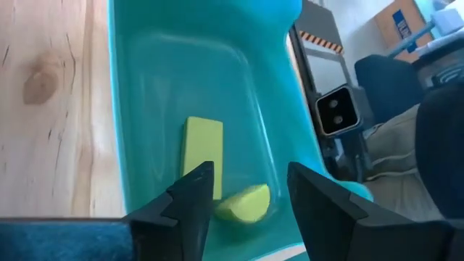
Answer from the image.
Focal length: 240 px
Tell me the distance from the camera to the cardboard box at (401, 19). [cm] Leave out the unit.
250.9

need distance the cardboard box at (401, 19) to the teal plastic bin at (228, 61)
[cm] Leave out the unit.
313.0

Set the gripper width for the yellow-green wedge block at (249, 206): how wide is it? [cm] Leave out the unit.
2.3

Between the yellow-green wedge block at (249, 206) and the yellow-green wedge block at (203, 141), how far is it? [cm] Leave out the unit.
5.8

